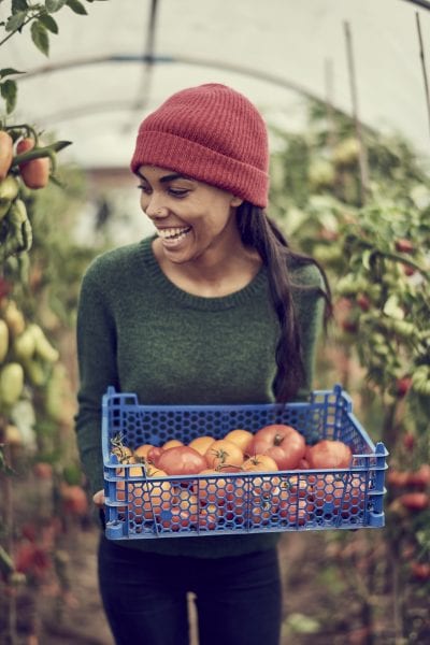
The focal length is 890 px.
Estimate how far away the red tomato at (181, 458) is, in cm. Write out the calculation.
Opposite edges: (155, 464), (206, 463)
Physical span ≈ 9.5 cm
Apparent span = √((206 - 155)² + (464 - 463)²) = 51 px
Depth = focal length × physical span / apparent span = 890 × 9.5 / 51 = 165.8 cm
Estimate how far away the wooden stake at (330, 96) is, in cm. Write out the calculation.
Opposite edges: (328, 57), (331, 147)
Physical span ≈ 32.1 cm
Apparent span = √((331 - 328)² + (147 - 57)²) = 90 px
Depth = focal length × physical span / apparent span = 890 × 32.1 / 90 = 317.4 cm
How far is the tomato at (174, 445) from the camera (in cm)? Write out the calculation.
Opposite edges: (161, 447), (182, 442)
Physical span ≈ 4.5 cm
Apparent span = √((182 - 161)² + (447 - 442)²) = 22 px
Depth = focal length × physical span / apparent span = 890 × 4.5 / 22 = 182.0 cm
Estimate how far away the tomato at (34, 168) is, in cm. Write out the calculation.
Opposite edges: (28, 137), (38, 189)
Physical span ≈ 11.7 cm
Apparent span = √((38 - 28)² + (189 - 137)²) = 53 px
Depth = focal length × physical span / apparent span = 890 × 11.7 / 53 = 196.5 cm
